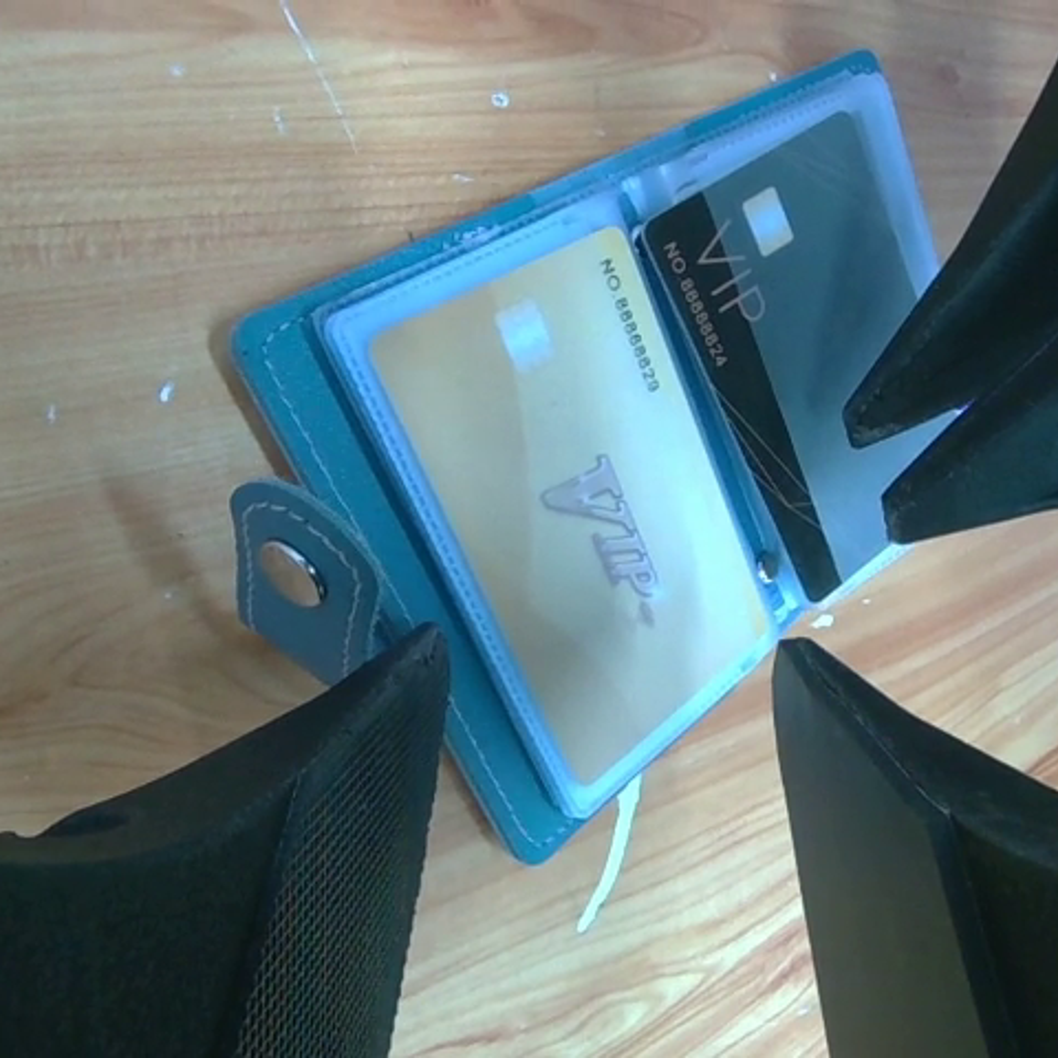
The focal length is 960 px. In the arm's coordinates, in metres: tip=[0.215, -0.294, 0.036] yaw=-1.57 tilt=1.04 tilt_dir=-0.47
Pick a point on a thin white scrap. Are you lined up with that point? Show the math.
Thin white scrap: at (633, 792)
Going straight down, the gripper lands at: (549, 646)
Offset right in the image ≈ 0.028 m
Offset up in the image ≈ -0.032 m
Image right, in the arm's axes = (cos(yaw), sin(yaw)) = (cos(-1.57), sin(-1.57)) = (0.001, -1.000)
Image up, in the arm's axes = (-sin(yaw), cos(yaw)) = (1.000, 0.001)
Move = offset right × image right + offset up × image up = 0.028 × (0.001, -1.000) + (-0.032) × (1.000, 0.001) = (-0.032, -0.028) m
New position = tip + move = (0.215, -0.294) + (-0.032, -0.028) = (0.183, -0.322) m
Distance to move = √((-0.032)² + (-0.028)²) = 0.043 m
Lined up (within 0.02 m)? 0.043 ≥ 0.02, so no
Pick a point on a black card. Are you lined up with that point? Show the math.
Black card: at (774, 252)
Going straight down, the gripper lands at: (549, 646)
Offset right in the image ≈ 0.045 m
Offset up in the image ≈ 0.074 m
Image right, in the arm's axes = (cos(yaw), sin(yaw)) = (cos(-1.57), sin(-1.57)) = (0.001, -1.000)
Image up, in the arm's axes = (-sin(yaw), cos(yaw)) = (1.000, 0.001)
Move = offset right × image right + offset up × image up = 0.045 × (0.001, -1.000) + 0.074 × (1.000, 0.001) = (0.074, -0.045) m
New position = tip + move = (0.215, -0.294) + (0.074, -0.045) = (0.289, -0.339) m
Distance to move = √(0.074² + (-0.045)²) = 0.087 m
Lined up (within 0.02 m)? 0.087 ≥ 0.02, so no
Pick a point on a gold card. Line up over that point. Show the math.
Gold card: at (530, 380)
Going straight down, the gripper lands at: (549, 646)
Offset right in the image ≈ -0.006 m
Offset up in the image ≈ 0.045 m
Image right, in the arm's axes = (cos(yaw), sin(yaw)) = (cos(-1.57), sin(-1.57)) = (0.001, -1.000)
Image up, in the arm's axes = (-sin(yaw), cos(yaw)) = (1.000, 0.001)
Move = offset right × image right + offset up × image up = -0.006 × (0.001, -1.000) + 0.045 × (1.000, 0.001) = (0.045, 0.006) m
New position = tip + move = (0.215, -0.294) + (0.045, 0.006) = (0.260, -0.288) m
Distance to move = √(0.045² + 0.006²) = 0.045 m
Lined up to begin with (within 0.02 m)? 0.045 ≥ 0.02, so no
